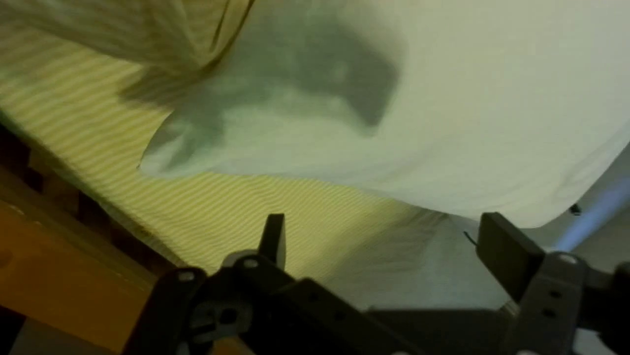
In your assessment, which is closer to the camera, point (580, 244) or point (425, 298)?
point (425, 298)

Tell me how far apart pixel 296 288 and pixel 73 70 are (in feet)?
0.916

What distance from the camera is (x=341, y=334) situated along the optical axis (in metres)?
0.078

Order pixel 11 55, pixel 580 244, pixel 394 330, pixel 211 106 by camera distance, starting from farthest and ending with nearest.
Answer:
pixel 580 244 → pixel 11 55 → pixel 211 106 → pixel 394 330

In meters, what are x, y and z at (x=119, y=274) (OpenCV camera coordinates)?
(-0.156, 0.076, 0.286)

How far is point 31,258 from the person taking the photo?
24.2 centimetres

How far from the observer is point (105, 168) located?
1.091 feet

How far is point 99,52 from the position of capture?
27.0cm

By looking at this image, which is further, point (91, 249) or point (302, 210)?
point (302, 210)

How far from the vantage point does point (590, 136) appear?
1.209 ft

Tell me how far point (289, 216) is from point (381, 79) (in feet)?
0.954

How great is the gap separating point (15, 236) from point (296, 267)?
1.257ft

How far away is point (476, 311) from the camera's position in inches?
3.69

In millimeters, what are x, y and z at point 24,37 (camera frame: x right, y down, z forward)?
(-204, -99, 252)

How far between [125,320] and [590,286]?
33.6 cm

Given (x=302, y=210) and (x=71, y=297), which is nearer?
(x=71, y=297)

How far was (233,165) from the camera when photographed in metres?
0.236

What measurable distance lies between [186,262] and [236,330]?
1.223 ft

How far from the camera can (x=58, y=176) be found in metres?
0.330

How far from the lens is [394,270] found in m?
0.744

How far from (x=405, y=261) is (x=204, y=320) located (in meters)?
0.684

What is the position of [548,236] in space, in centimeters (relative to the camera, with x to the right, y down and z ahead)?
(74.7, 18.5, 117.0)

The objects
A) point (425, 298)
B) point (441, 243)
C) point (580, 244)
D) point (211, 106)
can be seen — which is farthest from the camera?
point (580, 244)
